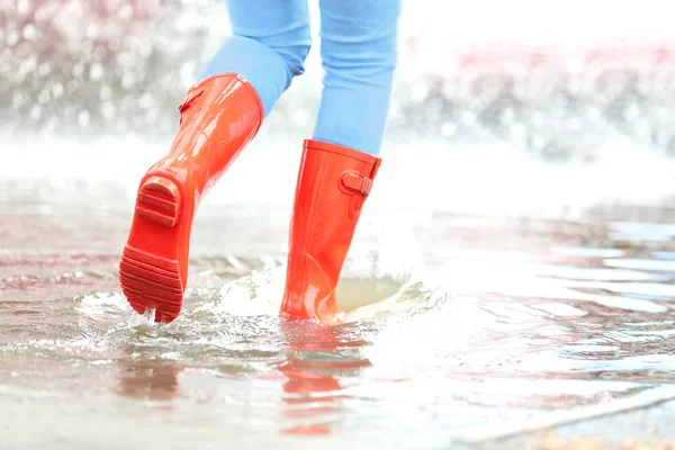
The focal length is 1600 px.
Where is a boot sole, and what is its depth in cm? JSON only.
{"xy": [154, 252], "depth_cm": 282.8}
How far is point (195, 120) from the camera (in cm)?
297.1
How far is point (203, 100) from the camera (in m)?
3.00
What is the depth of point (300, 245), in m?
3.10
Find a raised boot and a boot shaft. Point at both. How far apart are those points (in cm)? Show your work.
Raised boot: pixel (185, 190), depth ≈ 283.9 cm
Boot shaft: pixel (323, 225), depth ≈ 308.6 cm
Offset in the image plane ≈ 25.2 cm
Depth offset = 308.6 - 283.9 = 24.7 cm
Straight-line distance = sqrt(offset in the image plane^2 + depth offset^2) = sqrt(25.2^2 + 24.7^2) = 35.3 cm
